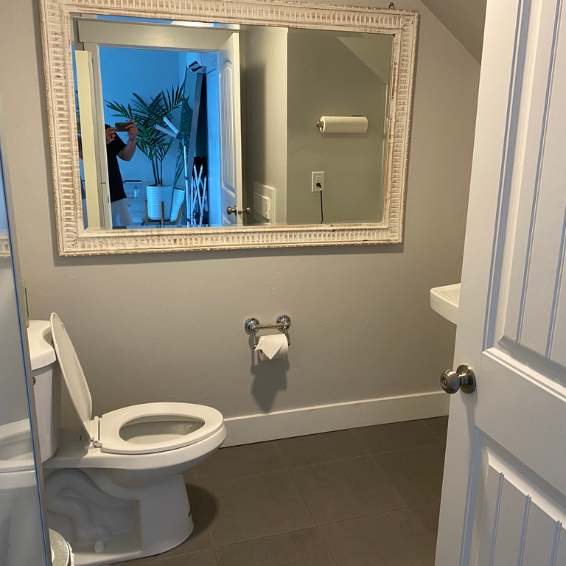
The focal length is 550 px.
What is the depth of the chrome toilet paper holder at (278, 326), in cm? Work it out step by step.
Edge pixels: (244, 328), (290, 326)
Real size ≈ 20.9 cm
Size in the image = √((290 - 244)² + (328 - 326)²) = 46 px
Depth = focal length · real size / size in the image = 550 · 20.9 / 46 = 249.9 cm
